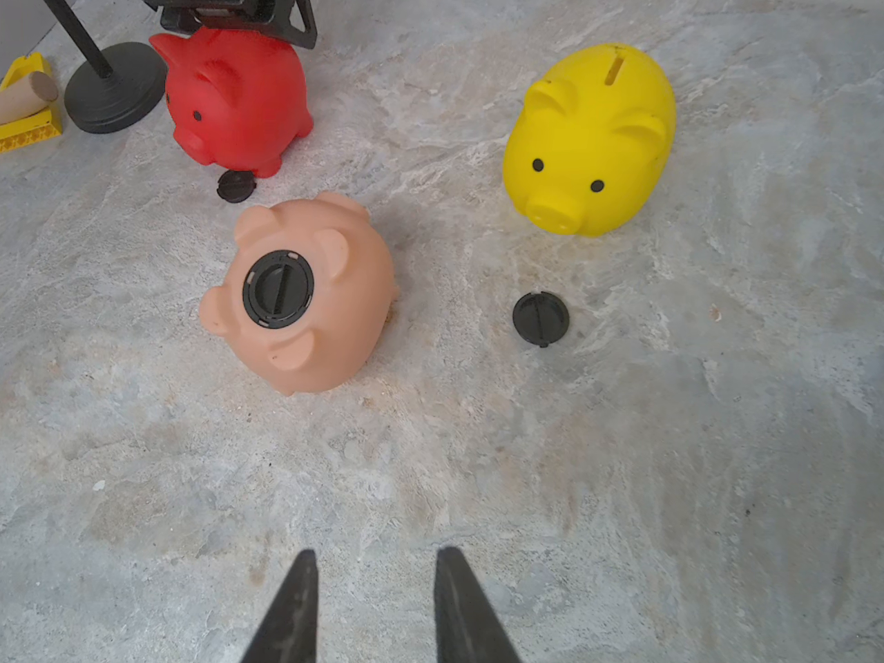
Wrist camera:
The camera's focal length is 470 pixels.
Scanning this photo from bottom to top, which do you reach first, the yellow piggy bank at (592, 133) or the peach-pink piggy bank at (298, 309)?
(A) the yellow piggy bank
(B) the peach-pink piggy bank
B

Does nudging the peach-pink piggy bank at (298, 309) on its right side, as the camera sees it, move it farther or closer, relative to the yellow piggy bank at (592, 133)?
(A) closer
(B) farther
B

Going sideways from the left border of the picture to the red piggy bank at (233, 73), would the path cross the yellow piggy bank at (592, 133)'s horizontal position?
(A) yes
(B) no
B

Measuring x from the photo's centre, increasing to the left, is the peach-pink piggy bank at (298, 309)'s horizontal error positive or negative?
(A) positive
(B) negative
A

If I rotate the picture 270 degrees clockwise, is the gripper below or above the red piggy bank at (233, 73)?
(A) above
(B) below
A

